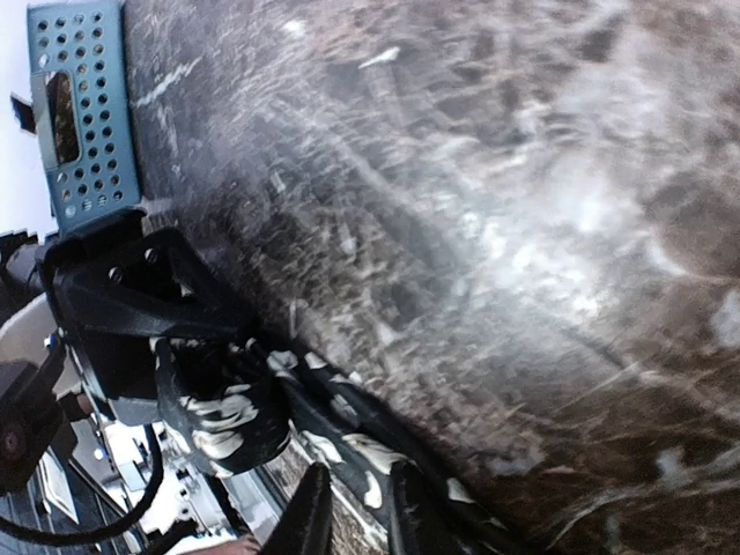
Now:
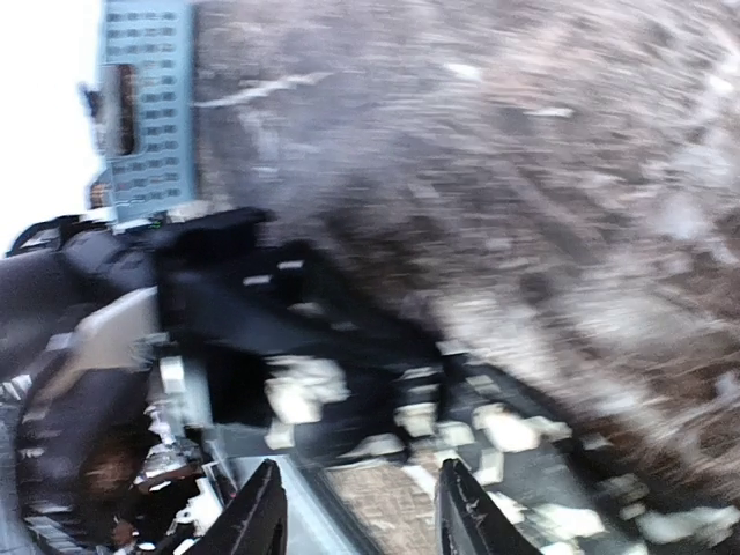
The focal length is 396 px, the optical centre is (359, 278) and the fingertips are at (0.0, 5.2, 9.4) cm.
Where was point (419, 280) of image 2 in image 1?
[289, 288]
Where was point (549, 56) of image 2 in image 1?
out of view
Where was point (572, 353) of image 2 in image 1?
[445, 393]
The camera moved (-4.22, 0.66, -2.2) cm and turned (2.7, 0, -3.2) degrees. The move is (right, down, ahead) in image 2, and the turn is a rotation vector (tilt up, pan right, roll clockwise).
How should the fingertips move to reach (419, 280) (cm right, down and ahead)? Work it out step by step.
In image 1: (289, 288)
Lens distortion: small
With the camera's turn undone = (289, 288) rotated by (-2.7, 0, 3.2) degrees = (288, 303)
Parallax in x = 288 − 419 = -131 px
Pixels from centre = 288 − 359 = -71 px
Depth = (focal length × move right − pixels from centre × move ahead) / parallax = (396 × (-4.22) − (-71) × (-2.2)) / (-131) = (-1671.12 − 156.2) / (-131) = -1827.32 / (-131) = 13.9 cm
Right of the camera = (x − centre x) × depth / focal length = (419 − 359) × 13.9 / 396 = 2.1 cm
Down from the camera = (y − centre y) × depth / focal length = (280 − 278) × 13.9 / 396 = 0.1 cm
From the fingertips = (right, down, depth) − fingertips = (2.1, 0.1, 13.9) − (0.0, 5.2, 9.4) = (2.1, -5.1, 4.5) cm
Would the fingertips close on that exact spot? no
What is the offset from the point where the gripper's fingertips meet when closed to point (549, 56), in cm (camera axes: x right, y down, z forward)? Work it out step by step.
In image 1: out of view, so can't triangulate
Depth ≈ 7.9 cm
Right of the camera ≈ 4.7 cm
Down from the camera ≈ -5.5 cm
From the fingertips = (right, down, depth) − fingertips = (4.7, -5.5, 7.9) − (0.0, 5.2, 9.4) = (4.7, -10.7, -1.5) cm
Would the fingertips close on that exact spot? no
